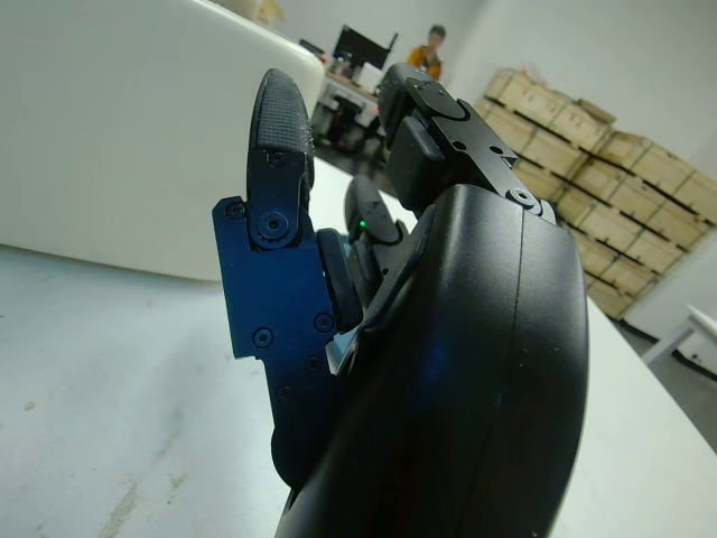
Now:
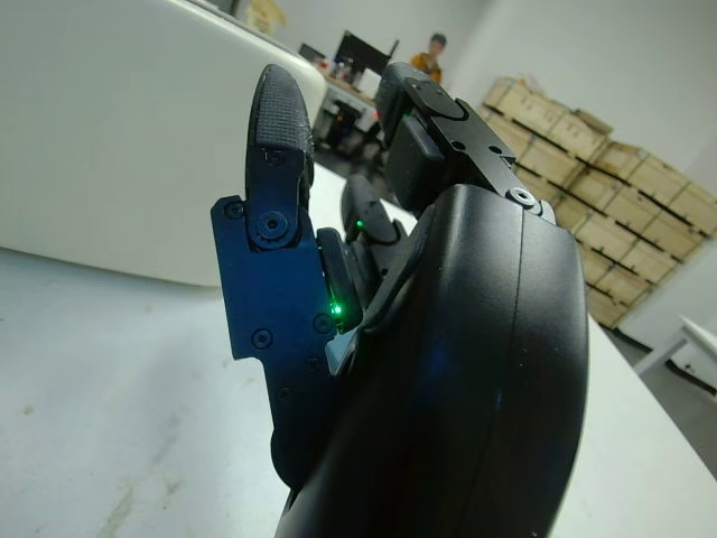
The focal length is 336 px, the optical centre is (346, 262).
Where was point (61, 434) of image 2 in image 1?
[63, 429]
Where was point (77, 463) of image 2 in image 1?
[80, 458]
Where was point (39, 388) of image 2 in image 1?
[41, 384]
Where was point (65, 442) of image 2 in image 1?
[67, 437]
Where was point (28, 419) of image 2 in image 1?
[30, 415]
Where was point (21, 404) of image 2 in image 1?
[23, 400]
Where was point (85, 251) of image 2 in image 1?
[85, 247]
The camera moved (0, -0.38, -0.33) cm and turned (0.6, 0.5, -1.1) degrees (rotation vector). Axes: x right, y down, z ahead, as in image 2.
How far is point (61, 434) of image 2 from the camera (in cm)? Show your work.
Same point in image 1: (63, 429)
Lens distortion: small
With the camera's turn undone = (63, 429) rotated by (-0.6, -0.5, 1.1) degrees = (53, 429)
Disparity in x = 53 - 61 = -8 px, too small to triangulate
Depth by eye: about 14.0 cm
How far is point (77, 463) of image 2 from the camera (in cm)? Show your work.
Same point in image 1: (80, 458)
Lens distortion: small
With the camera's turn undone = (80, 458) rotated by (-0.6, -0.5, 1.1) degrees = (70, 459)
Disparity in x = 70 - 77 = -7 px, too small to triangulate
Depth by eye: about 13.5 cm
